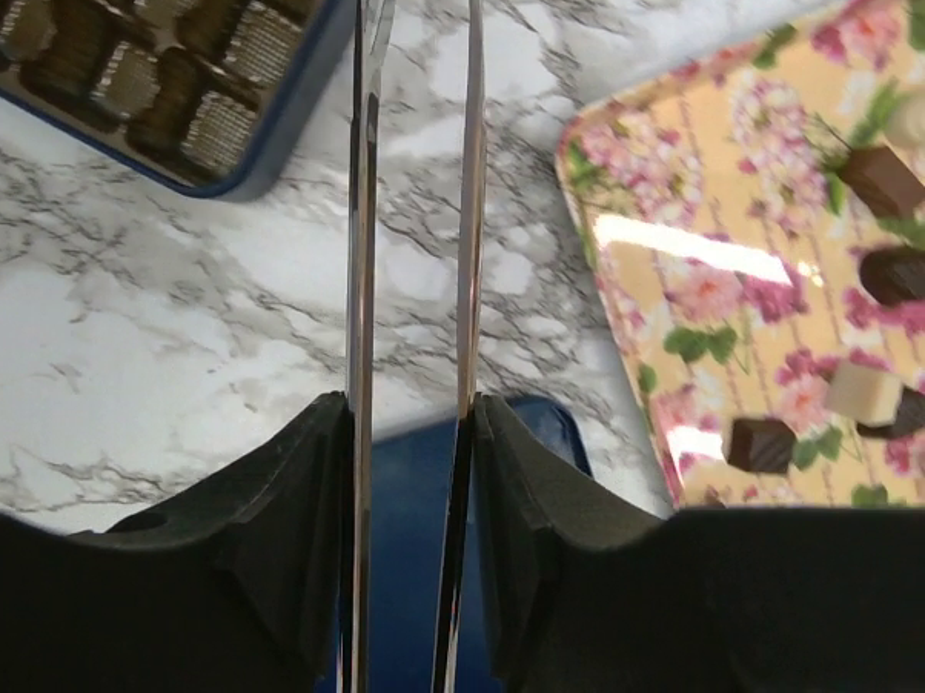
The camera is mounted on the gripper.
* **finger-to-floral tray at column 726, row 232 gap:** 21.8 centimetres.
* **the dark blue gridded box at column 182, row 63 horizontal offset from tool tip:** Left 9.5 centimetres.
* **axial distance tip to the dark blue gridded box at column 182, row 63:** 15.2 centimetres.
